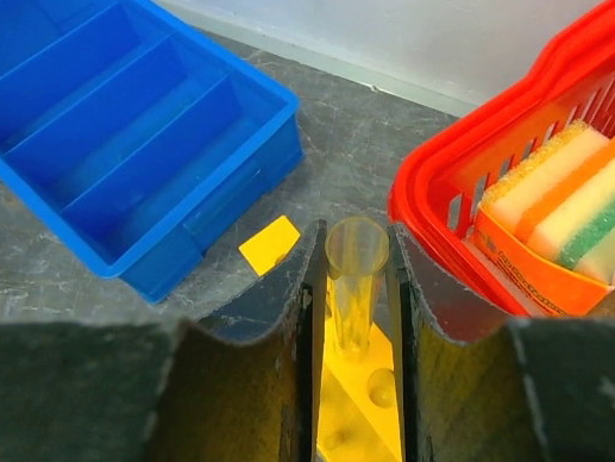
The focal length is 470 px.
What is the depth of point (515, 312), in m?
0.14
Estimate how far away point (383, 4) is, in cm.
45.5
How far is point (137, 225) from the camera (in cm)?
41.6
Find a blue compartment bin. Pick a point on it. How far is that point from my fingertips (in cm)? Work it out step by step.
Where the fingertips would meet: at (356, 233), depth ≈ 14.9 cm
Blue compartment bin: at (99, 54), depth ≈ 49.0 cm
Forward = object depth - fingertip depth = 49.0 - 14.9 = 34.1 cm
Right of the fingertips ≈ -27.8 cm
Down from the fingertips ≈ -14.9 cm
Distance = √(forward² + right² + down²) = √(34.1² + (-27.8)² + (-14.9)²) = 46.5 cm
